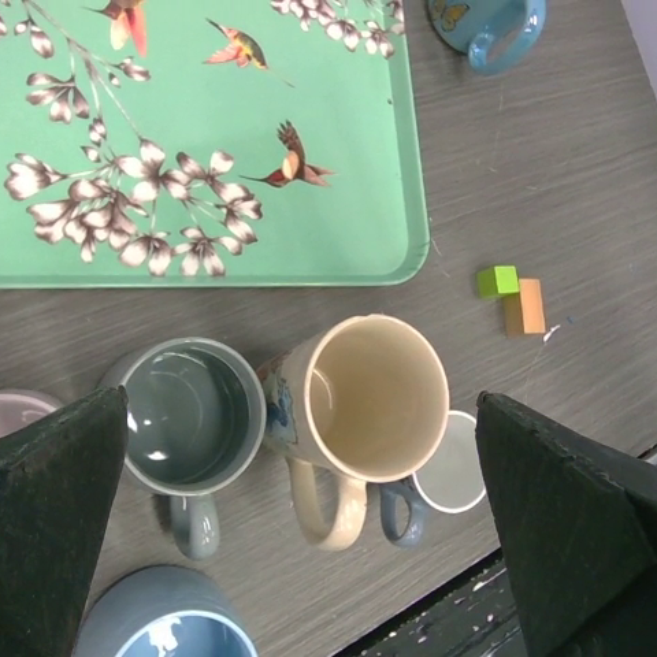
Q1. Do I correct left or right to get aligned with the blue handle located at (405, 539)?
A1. Right, no doubt.

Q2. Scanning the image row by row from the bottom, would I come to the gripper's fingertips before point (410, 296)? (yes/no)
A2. Yes.

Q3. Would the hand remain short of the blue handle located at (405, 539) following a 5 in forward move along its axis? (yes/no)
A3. No

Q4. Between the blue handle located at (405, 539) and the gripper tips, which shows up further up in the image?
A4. In the image, the gripper tips appear further up.

